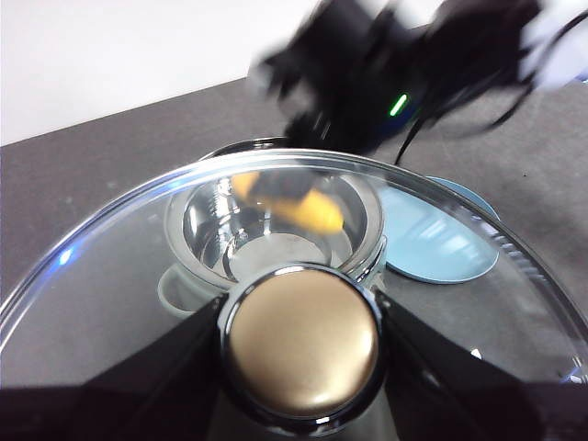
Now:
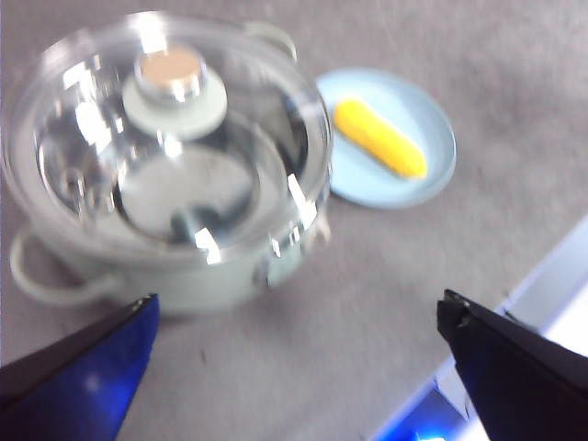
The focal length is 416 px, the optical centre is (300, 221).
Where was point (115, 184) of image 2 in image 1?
[225, 255]
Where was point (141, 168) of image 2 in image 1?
[244, 244]
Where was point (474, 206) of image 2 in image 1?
hidden
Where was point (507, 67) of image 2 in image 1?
[554, 175]
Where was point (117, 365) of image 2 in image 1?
on the gripper
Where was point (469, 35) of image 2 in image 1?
[517, 151]
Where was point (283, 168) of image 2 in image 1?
[351, 245]
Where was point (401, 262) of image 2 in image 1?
[456, 331]
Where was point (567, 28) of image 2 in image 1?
out of view
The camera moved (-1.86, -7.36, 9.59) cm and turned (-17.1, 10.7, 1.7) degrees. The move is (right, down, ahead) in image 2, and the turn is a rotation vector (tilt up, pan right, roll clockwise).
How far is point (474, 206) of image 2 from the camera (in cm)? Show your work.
Same point in image 1: hidden, so can't triangulate
Estimated depth ≈ 49.2 cm
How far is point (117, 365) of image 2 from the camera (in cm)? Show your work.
Same point in image 1: it moves with the camera, so can't triangulate
Estimated depth ≈ 8.6 cm
